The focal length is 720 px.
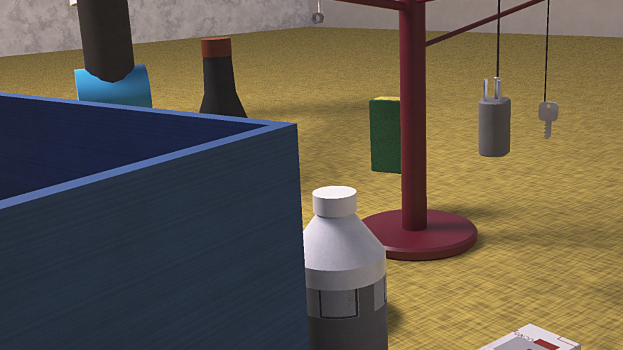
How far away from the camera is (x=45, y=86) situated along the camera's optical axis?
223.3 cm

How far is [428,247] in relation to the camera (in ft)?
2.402

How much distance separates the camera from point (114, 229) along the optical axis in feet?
0.837

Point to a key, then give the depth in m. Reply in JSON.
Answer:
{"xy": [548, 116], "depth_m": 0.766}

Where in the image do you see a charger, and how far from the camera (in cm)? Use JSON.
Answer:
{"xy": [494, 122], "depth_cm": 60.8}

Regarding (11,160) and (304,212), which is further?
(304,212)

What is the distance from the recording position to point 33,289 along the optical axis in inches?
9.15

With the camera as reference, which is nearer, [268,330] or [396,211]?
[268,330]

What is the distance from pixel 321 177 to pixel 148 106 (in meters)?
0.272

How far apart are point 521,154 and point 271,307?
0.883 m

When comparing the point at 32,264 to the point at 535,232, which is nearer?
the point at 32,264

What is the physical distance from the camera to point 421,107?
0.746 meters

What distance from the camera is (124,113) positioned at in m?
0.392

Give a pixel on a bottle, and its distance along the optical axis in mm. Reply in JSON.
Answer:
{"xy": [344, 278], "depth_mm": 470}

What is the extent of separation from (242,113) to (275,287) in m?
0.413

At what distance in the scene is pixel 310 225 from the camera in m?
0.491

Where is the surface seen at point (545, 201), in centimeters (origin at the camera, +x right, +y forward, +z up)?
(29.3, 90.0, -3.4)

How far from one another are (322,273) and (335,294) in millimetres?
16

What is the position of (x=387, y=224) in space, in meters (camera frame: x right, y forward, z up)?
(0.085, 0.805, -0.056)

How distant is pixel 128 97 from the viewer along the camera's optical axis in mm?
935
